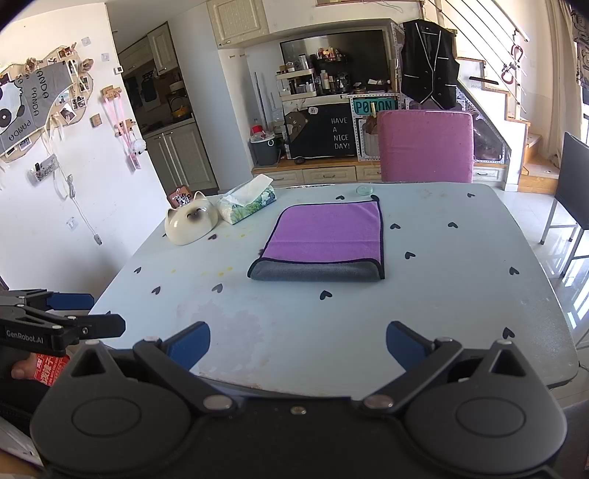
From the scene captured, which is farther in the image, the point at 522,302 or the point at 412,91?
the point at 412,91

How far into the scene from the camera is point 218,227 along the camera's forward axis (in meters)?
0.83

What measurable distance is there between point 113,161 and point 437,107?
221.0 cm

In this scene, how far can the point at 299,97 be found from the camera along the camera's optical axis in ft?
6.72

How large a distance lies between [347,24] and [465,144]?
134.8 cm

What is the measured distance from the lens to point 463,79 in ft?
4.91

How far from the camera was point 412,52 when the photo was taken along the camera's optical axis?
1453mm

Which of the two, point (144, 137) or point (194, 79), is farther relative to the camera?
point (144, 137)

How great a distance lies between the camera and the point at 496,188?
6.632ft

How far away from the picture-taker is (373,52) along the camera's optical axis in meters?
1.90

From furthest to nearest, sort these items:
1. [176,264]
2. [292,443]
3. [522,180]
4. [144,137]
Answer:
[144,137]
[522,180]
[176,264]
[292,443]

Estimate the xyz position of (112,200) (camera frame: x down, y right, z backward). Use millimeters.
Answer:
(-285, -959, -1147)

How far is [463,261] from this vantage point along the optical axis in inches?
20.96

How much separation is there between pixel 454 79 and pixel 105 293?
7.859 feet

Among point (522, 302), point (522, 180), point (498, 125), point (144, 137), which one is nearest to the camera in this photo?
point (522, 302)

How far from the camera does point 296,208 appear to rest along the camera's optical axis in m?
0.81

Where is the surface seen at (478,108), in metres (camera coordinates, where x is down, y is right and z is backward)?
(-1.180, 1.422, -1.611)

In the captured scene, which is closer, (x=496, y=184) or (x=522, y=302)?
(x=522, y=302)

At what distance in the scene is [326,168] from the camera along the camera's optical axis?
91.83 inches

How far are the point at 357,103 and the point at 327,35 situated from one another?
795 millimetres

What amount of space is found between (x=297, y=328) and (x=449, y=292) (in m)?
0.30

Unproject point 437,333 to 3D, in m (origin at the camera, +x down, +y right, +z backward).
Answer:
(0.134, 0.239, -0.419)

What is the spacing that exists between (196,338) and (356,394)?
1.119 ft
